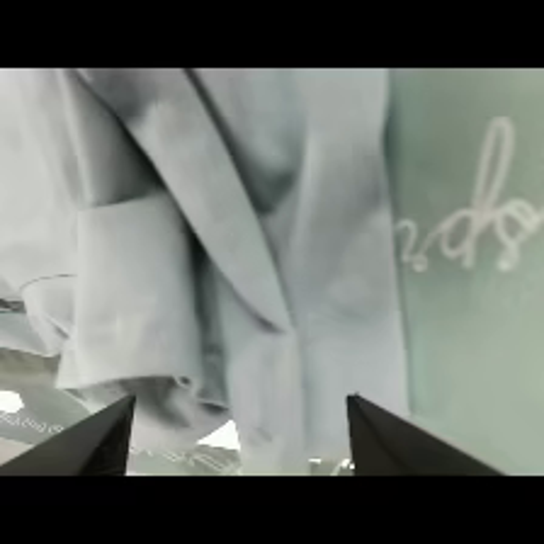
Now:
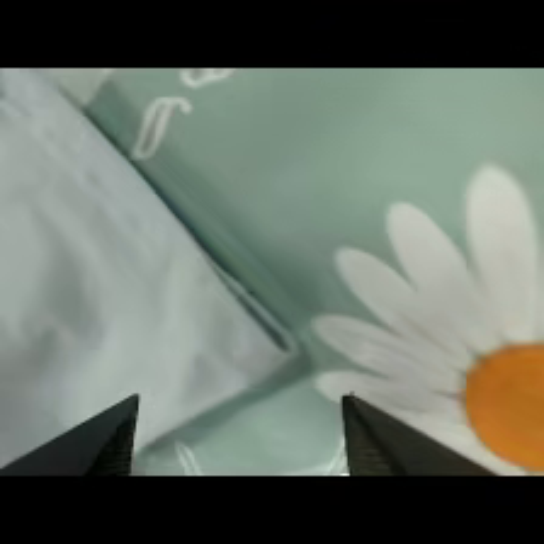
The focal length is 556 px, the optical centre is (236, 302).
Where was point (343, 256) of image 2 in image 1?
out of view
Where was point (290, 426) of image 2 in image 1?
out of view
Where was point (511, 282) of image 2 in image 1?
out of view
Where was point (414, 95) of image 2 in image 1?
out of view
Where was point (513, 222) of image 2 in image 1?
out of view
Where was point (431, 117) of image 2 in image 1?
out of view
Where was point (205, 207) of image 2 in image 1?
out of view
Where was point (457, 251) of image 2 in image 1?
out of view
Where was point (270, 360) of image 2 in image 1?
out of view
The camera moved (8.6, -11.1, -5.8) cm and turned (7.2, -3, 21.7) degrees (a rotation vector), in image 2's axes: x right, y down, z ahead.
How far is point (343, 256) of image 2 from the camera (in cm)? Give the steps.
In image 1: out of view, so can't triangulate
Depth by eye ≈ 16.0 cm
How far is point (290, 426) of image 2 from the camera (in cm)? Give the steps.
In image 1: out of view, so can't triangulate
Depth by eye ≈ 20.0 cm
